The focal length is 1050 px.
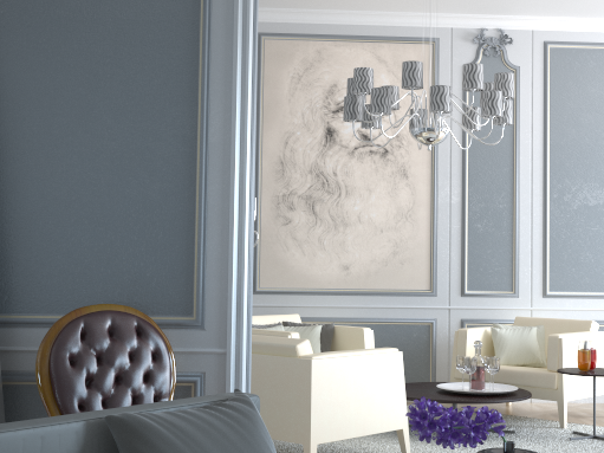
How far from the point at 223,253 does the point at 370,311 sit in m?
3.76

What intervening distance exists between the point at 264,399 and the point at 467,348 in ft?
7.17

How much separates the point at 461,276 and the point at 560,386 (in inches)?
54.8

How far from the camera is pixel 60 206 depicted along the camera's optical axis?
371 centimetres

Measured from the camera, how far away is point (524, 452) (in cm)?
300

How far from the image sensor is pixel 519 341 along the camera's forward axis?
677 cm

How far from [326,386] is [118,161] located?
1.61 meters

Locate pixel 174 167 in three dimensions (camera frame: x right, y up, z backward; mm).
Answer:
(-450, 210, -3725)

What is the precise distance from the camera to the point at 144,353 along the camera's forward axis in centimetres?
351

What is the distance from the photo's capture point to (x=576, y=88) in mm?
7451

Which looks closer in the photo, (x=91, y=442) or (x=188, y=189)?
(x=91, y=442)

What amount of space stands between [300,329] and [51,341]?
3543 mm

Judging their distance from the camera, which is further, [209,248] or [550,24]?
[550,24]

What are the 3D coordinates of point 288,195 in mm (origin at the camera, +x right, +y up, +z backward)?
(-90, 217, -7379)

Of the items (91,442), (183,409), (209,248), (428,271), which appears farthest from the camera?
(428,271)

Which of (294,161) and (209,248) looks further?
(294,161)

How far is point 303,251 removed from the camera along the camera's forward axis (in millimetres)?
7369

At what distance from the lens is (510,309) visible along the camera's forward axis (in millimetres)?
7386

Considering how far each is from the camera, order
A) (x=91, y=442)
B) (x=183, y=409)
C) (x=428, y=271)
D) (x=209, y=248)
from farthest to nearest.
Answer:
(x=428, y=271) → (x=209, y=248) → (x=183, y=409) → (x=91, y=442)

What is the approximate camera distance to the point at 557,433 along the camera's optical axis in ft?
19.6

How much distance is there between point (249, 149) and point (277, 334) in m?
2.68

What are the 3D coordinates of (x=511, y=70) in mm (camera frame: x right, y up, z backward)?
(1505, 1123, -7451)

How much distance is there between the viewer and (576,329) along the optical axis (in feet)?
22.2
